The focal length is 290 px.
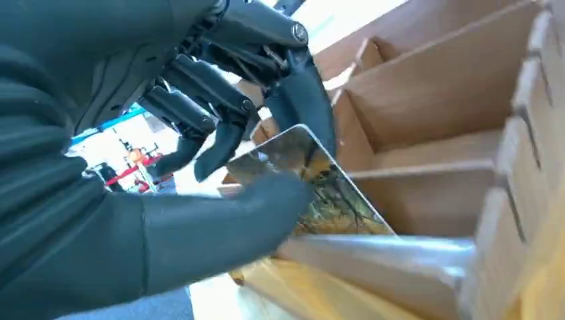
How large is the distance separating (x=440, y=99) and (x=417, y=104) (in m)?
0.014

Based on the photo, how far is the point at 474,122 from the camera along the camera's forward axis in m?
0.163

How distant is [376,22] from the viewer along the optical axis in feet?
0.717

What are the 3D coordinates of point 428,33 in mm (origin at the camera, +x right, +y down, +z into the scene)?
(97, -89, 196)

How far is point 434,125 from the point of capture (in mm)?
180

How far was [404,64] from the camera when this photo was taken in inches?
6.65

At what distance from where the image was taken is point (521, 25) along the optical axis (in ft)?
0.407

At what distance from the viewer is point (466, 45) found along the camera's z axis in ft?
0.465

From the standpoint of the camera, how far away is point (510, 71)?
0.137 meters

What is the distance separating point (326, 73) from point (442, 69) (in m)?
0.136

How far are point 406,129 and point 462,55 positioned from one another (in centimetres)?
5.8

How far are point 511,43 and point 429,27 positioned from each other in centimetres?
7.3

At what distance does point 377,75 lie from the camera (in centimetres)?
18.4

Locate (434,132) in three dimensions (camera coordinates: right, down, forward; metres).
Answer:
(0.094, -0.019, 0.182)

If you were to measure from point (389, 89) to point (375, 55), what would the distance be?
0.194 ft

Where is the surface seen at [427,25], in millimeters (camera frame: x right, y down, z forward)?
(95, -93, 193)

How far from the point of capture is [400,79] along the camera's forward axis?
0.176m
